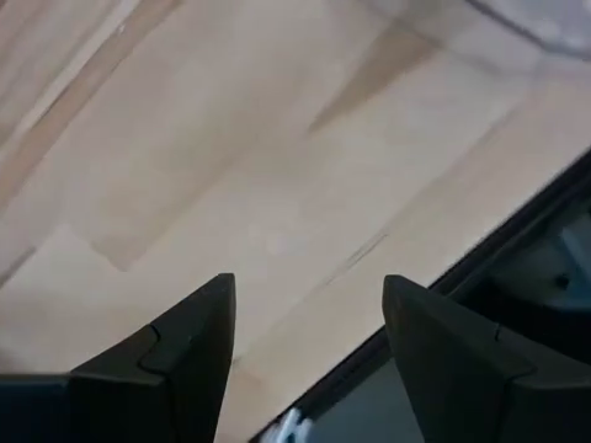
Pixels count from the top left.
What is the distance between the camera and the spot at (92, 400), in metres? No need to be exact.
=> roughly 0.04 m
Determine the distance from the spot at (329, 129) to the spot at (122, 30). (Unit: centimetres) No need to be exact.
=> roughly 12 cm
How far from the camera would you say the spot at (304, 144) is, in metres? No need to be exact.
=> roughly 0.22 m
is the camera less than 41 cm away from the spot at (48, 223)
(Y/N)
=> Y
